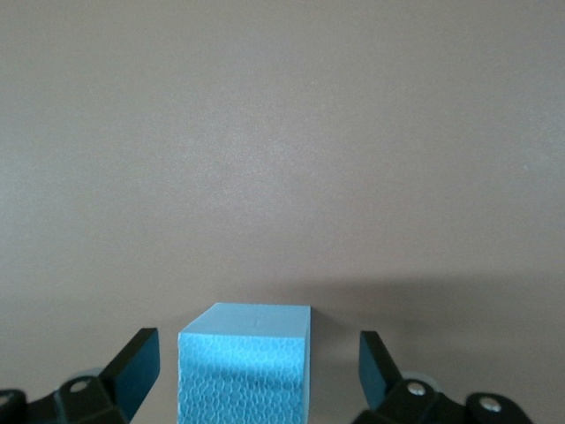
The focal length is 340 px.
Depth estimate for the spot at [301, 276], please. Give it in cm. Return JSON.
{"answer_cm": 21.0}

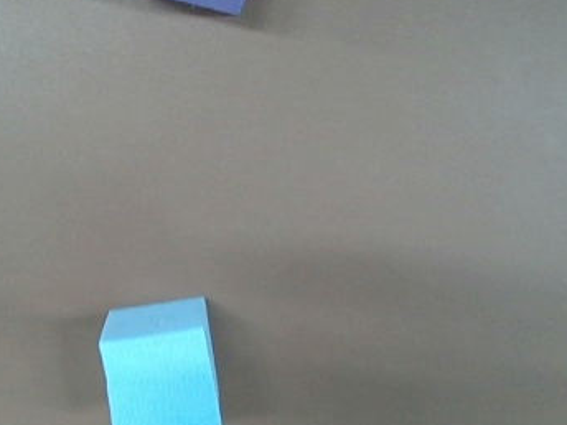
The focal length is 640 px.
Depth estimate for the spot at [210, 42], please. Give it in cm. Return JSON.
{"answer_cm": 37.0}

